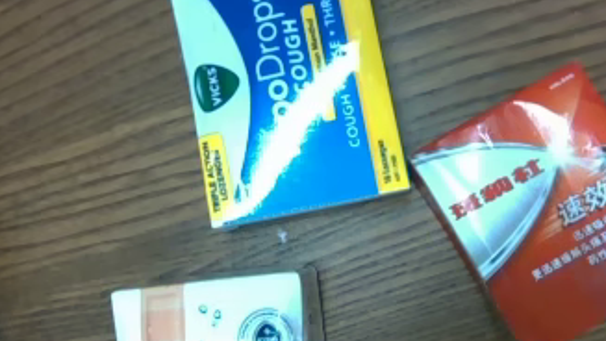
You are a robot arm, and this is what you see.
Operator: what depth is pixel (x=582, y=176) at
(Unit: centimeters)
Robot: roughly 22.0 cm
Operator: How far back from the lens is pixel (x=443, y=47)? (Unit: centimeters)
Robot: roughly 26.6 cm
Operator: distance from camera to pixel (x=471, y=282)? (Unit: centimeters)
Robot: roughly 25.2 cm
Operator: How distant is pixel (x=593, y=54) from pixel (x=467, y=13)? (Unit: centimeters)
Robot: roughly 5.4 cm
Operator: I'd like the distance from the camera to pixel (x=467, y=13). (Unit: centimeters)
Robot: roughly 26.6 cm
